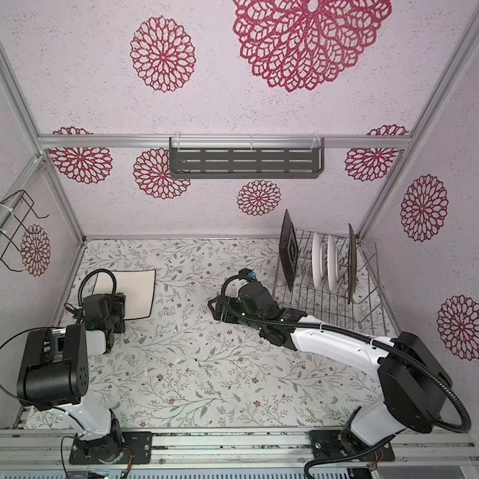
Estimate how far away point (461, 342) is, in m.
0.805
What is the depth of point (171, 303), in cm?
104.2
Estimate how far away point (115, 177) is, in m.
1.059
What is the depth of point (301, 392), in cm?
85.1
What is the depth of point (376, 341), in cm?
49.6
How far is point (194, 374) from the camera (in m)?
0.881
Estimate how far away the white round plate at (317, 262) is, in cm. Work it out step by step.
Physical size ≈ 17.9 cm
Edge pixels: (317, 235), (317, 289)
Size in the image = 289 - 235 = 54 px
Focal length ≈ 300 px
Distance from the camera = focal length * physical size / size in the image = 300 * 17.9 / 54 = 99.4 cm
